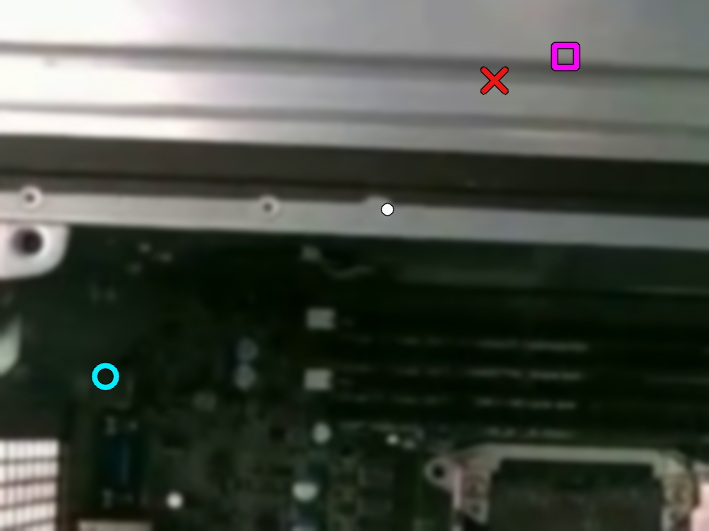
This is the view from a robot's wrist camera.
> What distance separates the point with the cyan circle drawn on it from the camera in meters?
Approximately 0.362 metres.
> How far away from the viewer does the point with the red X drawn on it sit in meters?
Approximately 0.411 metres.
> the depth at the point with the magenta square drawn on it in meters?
Approximately 0.410 metres.
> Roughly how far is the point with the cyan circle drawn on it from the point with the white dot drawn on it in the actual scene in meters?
Approximately 0.164 metres.
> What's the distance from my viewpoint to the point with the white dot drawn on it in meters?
Approximately 0.231 metres.
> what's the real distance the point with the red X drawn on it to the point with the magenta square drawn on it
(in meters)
Approximately 0.028 metres.
